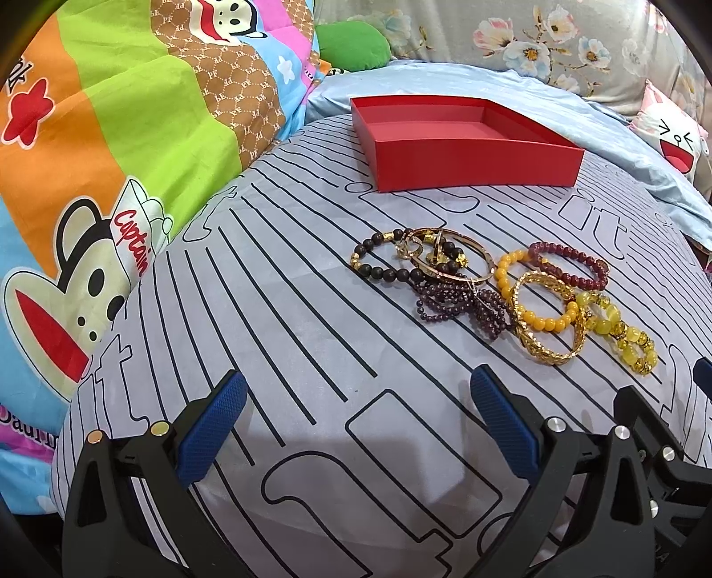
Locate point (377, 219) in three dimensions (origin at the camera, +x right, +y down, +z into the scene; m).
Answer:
(0.016, -0.054, 0.207)

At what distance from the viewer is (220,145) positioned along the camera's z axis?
0.898 feet

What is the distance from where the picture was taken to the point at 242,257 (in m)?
0.193

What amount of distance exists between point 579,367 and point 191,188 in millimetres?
378

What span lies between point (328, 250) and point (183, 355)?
12.1cm

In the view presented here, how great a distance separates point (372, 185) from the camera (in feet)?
0.802

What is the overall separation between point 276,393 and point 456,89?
2.134 ft

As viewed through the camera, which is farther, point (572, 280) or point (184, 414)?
point (572, 280)

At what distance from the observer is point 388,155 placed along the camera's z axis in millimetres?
202

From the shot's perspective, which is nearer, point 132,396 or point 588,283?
point 132,396

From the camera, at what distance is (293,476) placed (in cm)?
9.8

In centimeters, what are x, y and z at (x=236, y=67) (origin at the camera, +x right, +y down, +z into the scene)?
(-17.8, -33.2, 27.9)

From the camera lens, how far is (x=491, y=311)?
0.134m

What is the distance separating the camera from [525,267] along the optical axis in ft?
0.536

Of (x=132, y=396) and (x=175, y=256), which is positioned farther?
(x=175, y=256)

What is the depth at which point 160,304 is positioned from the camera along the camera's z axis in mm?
171

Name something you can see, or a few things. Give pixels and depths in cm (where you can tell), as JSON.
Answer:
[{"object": "striped grey bedsheet", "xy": [267, 355], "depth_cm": 14.1}, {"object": "red open box", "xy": [467, 146], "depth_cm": 19.6}, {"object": "cartoon monkey quilt", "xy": [111, 156]}, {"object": "dark bead bracelet", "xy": [386, 262]}, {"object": "purple bead strand", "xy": [462, 306]}]

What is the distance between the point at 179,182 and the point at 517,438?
0.347 metres
